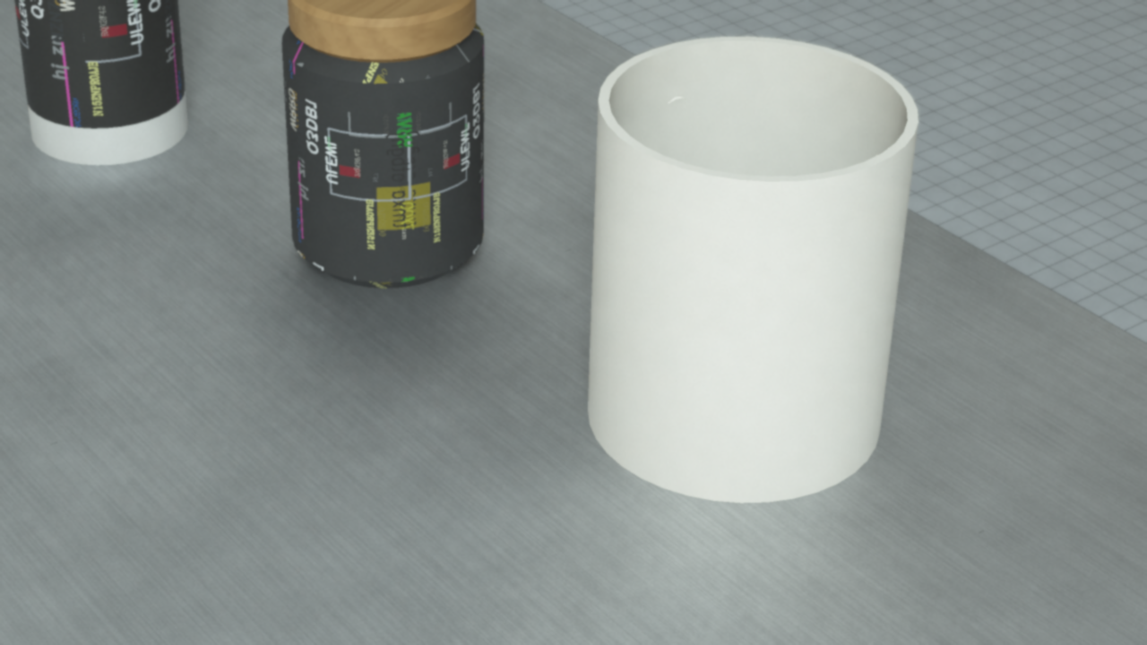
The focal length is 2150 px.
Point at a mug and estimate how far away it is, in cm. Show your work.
Location: (745, 265)
Edge pixels: (711, 499), (767, 37)
Span in the image = sqrt((767 - 711)^2 + (499 - 37)^2) = 465 px
True span: about 13.9 cm
Distance from the camera = focal length * true span / span in the image = 2150 * 13.9 / 465 = 64.3 cm
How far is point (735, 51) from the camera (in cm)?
64.6
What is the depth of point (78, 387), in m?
0.67
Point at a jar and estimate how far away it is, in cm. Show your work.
Location: (384, 137)
Edge pixels: (287, 144), (483, 144)
Span in the image = 483 - 287 = 196 px
True span: about 6.4 cm
Distance from the camera = focal length * true span / span in the image = 2150 * 6.4 / 196 = 70.2 cm
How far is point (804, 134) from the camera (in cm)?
65.6
